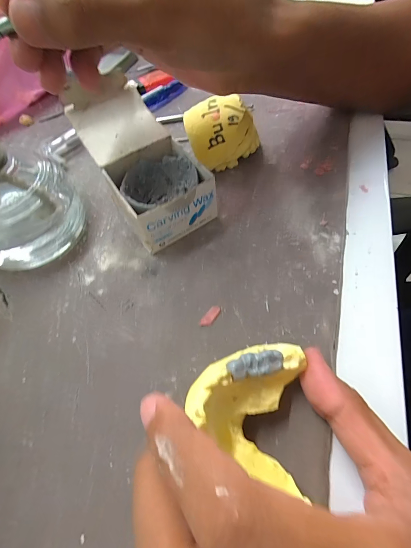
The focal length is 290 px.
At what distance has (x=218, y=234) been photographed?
19.4 centimetres

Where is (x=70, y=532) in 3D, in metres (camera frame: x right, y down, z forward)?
(-0.055, 0.105, 0.116)

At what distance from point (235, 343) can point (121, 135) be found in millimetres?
154

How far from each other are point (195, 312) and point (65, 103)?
16.0cm

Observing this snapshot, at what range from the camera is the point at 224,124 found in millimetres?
206

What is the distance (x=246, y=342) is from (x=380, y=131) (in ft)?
0.706

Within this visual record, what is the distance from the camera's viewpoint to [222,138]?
0.206m

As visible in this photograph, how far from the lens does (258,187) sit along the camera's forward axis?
0.701 feet

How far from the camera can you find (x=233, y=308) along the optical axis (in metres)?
0.164

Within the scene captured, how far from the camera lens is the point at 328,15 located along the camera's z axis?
0.559 ft

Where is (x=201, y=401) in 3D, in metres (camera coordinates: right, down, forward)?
(-0.001, 0.047, 0.106)

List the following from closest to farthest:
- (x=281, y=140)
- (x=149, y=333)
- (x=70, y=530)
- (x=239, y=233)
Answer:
(x=70, y=530) → (x=149, y=333) → (x=239, y=233) → (x=281, y=140)

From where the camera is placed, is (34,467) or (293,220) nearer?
(34,467)

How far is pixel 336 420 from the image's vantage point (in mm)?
117

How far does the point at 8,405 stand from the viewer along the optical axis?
144mm

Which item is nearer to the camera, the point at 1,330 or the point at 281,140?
the point at 1,330

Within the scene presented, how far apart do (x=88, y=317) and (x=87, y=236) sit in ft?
0.208

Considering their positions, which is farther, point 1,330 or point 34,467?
point 1,330

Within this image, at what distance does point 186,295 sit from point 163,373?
45 mm

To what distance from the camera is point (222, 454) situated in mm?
74

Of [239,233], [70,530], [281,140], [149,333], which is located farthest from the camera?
[281,140]

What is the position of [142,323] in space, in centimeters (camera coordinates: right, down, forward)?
(-3.6, 2.8, 16.3)

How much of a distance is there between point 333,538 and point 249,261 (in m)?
0.134
